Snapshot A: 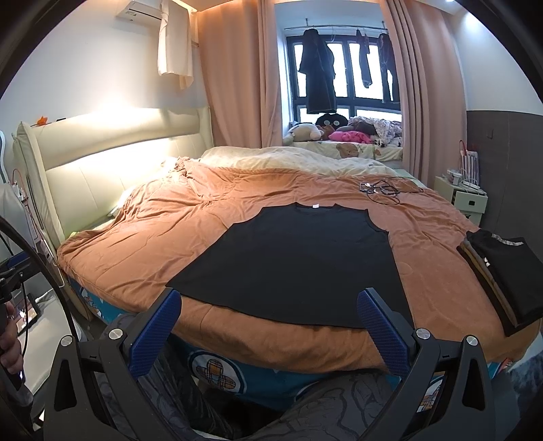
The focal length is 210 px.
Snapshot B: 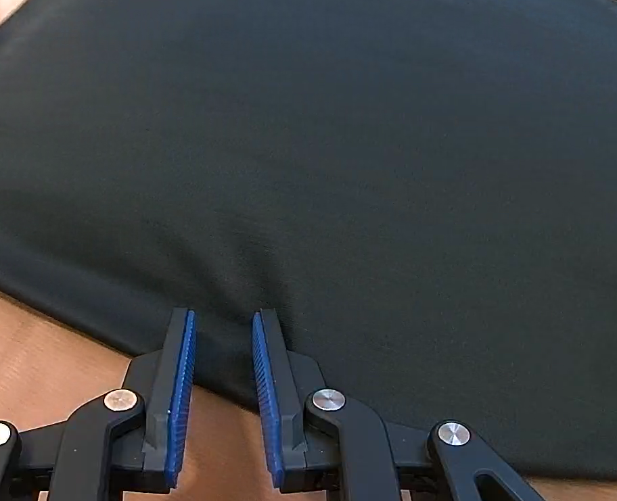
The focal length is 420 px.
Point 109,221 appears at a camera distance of 0.14 m.
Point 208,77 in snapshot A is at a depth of 1.48 m.
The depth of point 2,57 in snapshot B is 0.18 m.
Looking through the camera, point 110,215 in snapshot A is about 0.86 m away.
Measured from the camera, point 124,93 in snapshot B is 0.16 m away.
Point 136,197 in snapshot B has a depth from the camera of 0.14 m.
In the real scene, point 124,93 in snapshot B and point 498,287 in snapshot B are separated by 0.17 m, point to point.
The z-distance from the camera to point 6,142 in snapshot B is 0.15 m.
